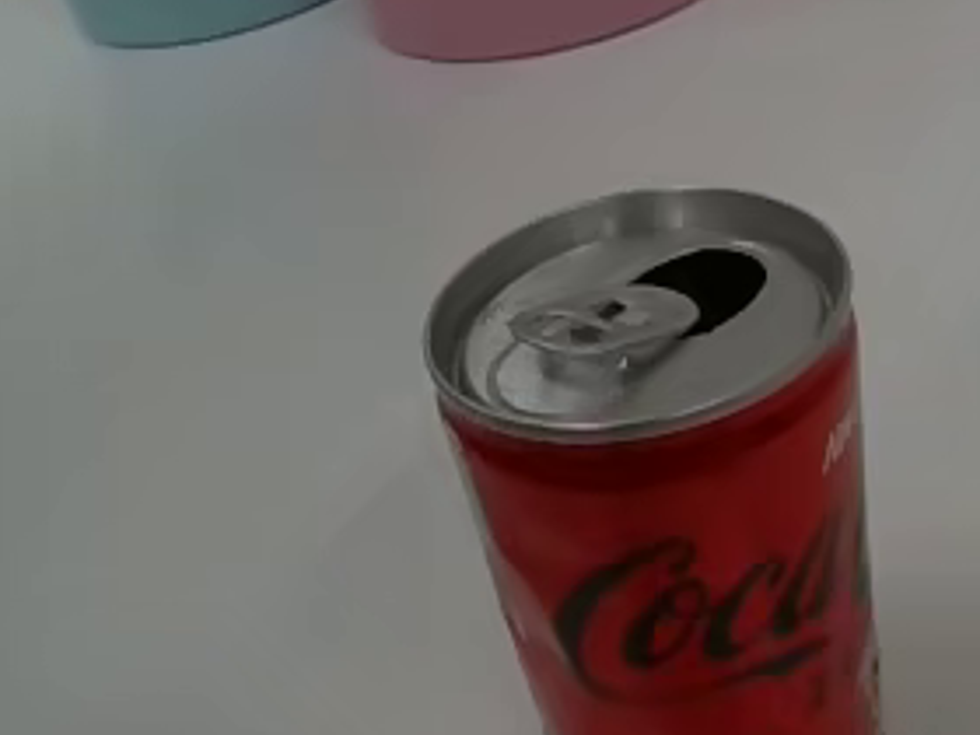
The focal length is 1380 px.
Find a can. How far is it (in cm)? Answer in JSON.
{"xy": [659, 460], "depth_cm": 15.3}
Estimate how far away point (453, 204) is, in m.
0.421
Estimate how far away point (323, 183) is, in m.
0.449
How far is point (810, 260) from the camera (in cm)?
17.1
